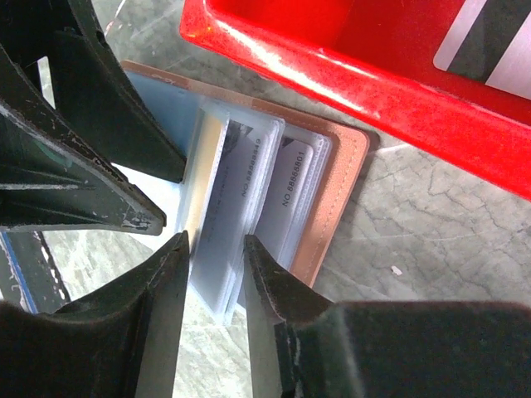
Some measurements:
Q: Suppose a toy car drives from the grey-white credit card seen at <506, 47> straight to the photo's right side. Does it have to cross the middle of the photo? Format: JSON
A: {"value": "no"}
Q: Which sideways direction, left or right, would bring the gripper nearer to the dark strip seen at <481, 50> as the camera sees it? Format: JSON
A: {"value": "right"}
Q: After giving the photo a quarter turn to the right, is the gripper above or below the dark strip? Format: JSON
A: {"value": "above"}
